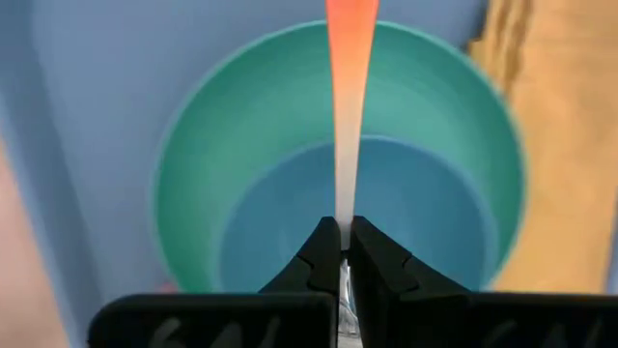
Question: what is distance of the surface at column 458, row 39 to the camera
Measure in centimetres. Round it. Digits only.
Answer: 21

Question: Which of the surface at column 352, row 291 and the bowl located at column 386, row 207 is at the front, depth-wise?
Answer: surface at column 352, row 291

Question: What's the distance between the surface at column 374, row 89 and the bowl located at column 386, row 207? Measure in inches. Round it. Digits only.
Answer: 4

